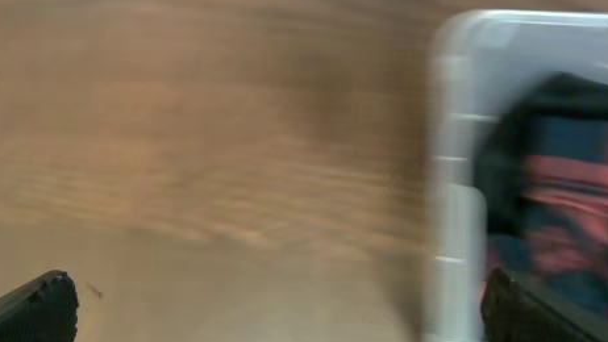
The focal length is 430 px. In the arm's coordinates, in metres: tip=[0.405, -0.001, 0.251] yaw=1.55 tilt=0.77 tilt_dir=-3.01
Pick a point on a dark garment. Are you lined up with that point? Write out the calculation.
Dark garment: pixel (570, 97)
Going straight down, the gripper lands at: (312, 278)
Gap right in the picture ≈ 0.163 m
Gap up in the picture ≈ 0.106 m
Picture right, in the arm's axes = (cos(yaw), sin(yaw)) = (cos(1.55), sin(1.55)) = (0.021, 1.000)
Picture up, in the arm's axes = (-sin(yaw), cos(yaw)) = (-1.000, 0.021)
Move = gap right × picture right + gap up × picture up = 0.163 × (0.021, 1.000) + 0.106 × (-1.000, 0.021) = (-0.103, 0.165) m
New position = tip + move = (0.405, -0.001) + (-0.103, 0.165) = (0.302, 0.164) m
Distance to move = √((-0.103)² + 0.165²) = 0.195 m
Lined up (within 0.02 m)? 0.195 ≥ 0.02, so no
